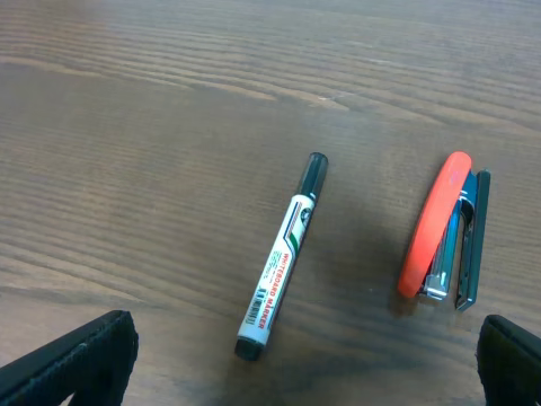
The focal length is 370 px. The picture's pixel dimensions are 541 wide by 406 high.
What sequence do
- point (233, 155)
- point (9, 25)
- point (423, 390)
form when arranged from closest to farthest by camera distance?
1. point (423, 390)
2. point (233, 155)
3. point (9, 25)

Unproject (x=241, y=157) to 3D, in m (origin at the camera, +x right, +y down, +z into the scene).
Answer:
(-0.020, -0.033, 0.272)

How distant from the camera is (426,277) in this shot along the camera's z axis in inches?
7.78

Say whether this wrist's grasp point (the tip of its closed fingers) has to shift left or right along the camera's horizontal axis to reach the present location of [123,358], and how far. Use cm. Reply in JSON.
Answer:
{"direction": "left", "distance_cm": 4.5}

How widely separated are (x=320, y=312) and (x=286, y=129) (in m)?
0.14

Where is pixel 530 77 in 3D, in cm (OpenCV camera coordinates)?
(22.6, -11.0, 29.7)

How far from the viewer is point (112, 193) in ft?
0.86

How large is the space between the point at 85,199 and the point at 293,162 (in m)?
0.15

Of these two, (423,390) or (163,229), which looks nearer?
(423,390)

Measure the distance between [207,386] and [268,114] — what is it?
0.20 meters

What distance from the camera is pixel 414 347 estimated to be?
19.0cm

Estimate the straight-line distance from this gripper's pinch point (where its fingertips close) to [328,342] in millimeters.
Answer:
112

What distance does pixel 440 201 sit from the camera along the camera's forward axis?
0.700 feet

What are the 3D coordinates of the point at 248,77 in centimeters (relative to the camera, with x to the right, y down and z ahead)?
(-1.8, -10.9, 32.1)

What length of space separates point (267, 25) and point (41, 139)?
0.736ft

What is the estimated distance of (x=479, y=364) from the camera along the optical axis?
0.292ft

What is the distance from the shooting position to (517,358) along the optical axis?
0.235ft

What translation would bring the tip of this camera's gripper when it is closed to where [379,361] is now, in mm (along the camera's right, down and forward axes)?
(50, 50, 94)

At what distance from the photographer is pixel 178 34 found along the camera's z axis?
363 millimetres

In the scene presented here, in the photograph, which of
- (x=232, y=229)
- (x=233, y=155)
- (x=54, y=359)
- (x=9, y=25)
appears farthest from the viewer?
(x=9, y=25)

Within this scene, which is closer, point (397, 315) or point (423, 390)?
point (423, 390)

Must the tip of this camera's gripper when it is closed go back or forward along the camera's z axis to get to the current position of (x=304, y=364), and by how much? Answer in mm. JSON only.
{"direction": "forward", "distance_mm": 97}

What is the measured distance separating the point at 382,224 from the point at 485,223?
6.7 centimetres

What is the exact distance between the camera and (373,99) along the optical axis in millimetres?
295

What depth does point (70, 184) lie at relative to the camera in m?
0.27

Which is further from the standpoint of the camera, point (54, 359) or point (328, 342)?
point (328, 342)

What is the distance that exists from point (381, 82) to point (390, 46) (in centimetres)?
5.3
